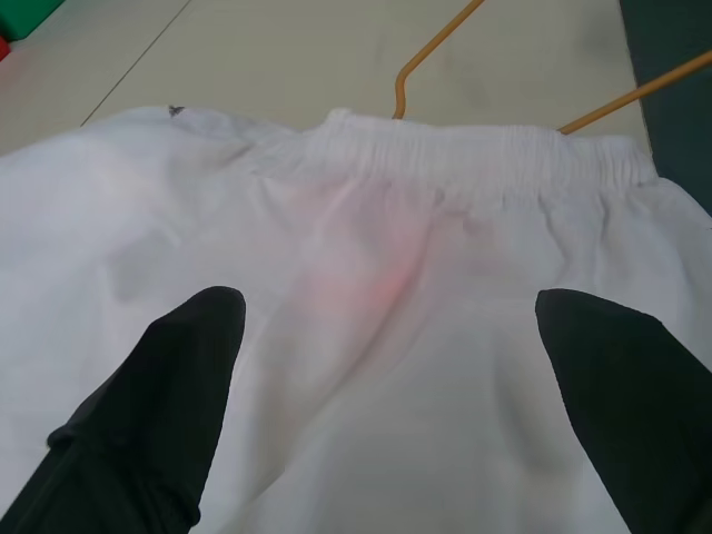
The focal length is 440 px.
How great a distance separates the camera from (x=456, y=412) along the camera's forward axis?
137 mm

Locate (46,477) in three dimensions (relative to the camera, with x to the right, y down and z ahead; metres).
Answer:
(-0.038, 0.026, 0.054)

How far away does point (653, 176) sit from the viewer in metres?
0.188

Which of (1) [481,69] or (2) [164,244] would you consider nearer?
(2) [164,244]

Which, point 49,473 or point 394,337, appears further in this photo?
point 394,337

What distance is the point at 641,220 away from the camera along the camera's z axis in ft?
0.569

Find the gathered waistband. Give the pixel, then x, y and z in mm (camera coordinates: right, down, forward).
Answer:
[478,156], at (60, -53, 209)

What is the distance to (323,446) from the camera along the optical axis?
0.441ft

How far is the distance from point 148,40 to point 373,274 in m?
0.397

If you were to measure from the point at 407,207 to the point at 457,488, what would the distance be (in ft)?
0.367

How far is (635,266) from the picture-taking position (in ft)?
0.528

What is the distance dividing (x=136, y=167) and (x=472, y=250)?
0.532ft

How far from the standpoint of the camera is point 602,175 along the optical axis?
19.1 centimetres

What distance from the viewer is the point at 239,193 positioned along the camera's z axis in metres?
0.203

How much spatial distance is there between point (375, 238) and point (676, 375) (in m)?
0.125

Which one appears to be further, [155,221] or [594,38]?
[594,38]

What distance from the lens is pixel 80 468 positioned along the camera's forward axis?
0.054 meters

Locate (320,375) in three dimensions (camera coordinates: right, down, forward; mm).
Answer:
(-11, 37, 151)
